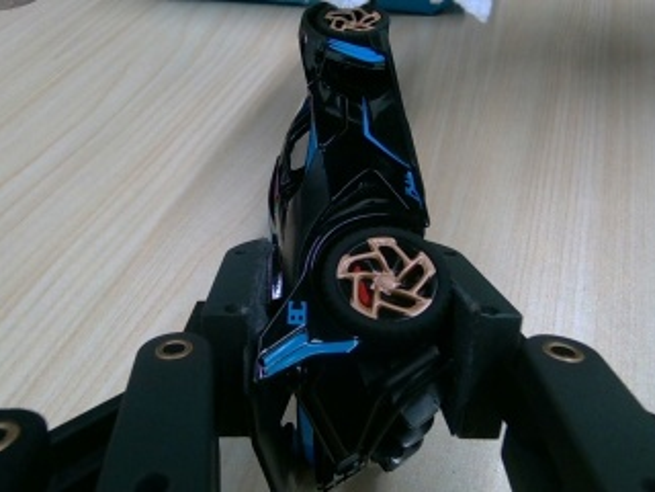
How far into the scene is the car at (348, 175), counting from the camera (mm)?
92 mm
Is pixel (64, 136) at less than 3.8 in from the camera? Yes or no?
No
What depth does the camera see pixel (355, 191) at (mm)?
91 mm
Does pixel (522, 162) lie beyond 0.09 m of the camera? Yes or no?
Yes
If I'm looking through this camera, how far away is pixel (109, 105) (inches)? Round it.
9 in
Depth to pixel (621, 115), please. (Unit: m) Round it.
0.20 m
